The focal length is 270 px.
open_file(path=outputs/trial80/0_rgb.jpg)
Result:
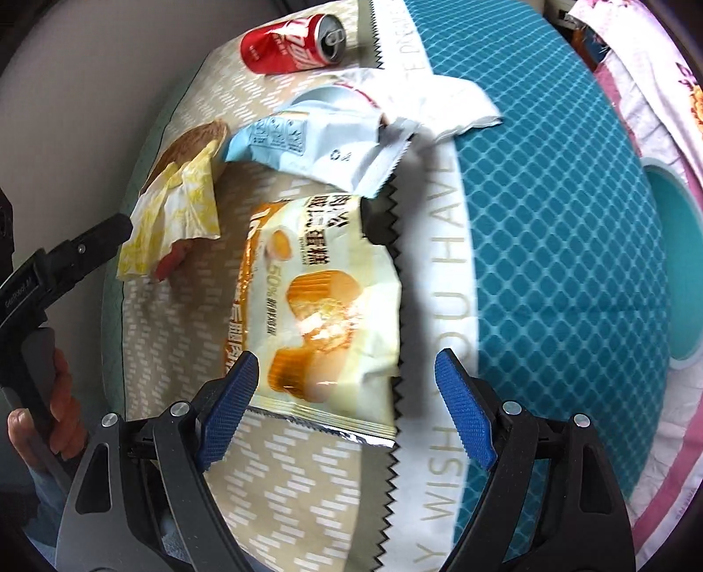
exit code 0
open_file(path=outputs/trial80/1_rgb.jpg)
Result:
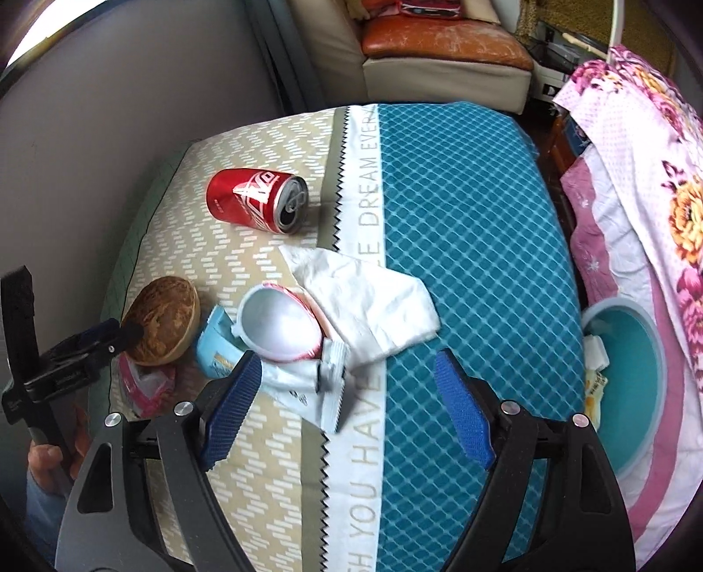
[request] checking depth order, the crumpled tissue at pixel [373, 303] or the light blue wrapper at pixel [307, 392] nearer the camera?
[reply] The light blue wrapper.
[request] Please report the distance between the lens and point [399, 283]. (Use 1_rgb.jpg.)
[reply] About 213 mm.
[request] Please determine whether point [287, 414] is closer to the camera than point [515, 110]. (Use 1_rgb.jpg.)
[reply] Yes.
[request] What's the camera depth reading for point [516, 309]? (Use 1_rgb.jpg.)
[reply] About 188 mm.
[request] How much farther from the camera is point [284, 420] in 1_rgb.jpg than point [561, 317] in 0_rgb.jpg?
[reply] 76 mm.
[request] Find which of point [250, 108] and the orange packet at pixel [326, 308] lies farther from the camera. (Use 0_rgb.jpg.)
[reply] Point [250, 108].
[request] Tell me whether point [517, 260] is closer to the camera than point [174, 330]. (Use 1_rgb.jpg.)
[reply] Yes.
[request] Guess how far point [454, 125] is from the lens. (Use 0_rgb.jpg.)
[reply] About 144 mm.
